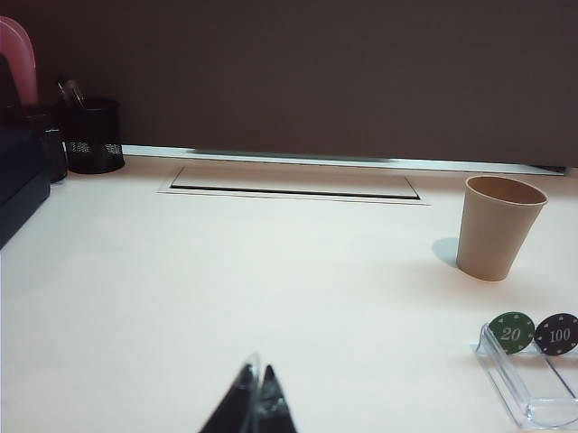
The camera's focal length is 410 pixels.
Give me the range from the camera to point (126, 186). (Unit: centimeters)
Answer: Roughly 59.6 cm.
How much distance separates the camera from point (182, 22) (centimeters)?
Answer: About 60.3 cm.
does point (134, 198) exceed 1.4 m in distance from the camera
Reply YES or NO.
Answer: NO
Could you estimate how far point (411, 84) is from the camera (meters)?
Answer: It's about 0.648 m away.
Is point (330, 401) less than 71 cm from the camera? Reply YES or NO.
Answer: YES
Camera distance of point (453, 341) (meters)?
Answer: Looks like 0.345 m.
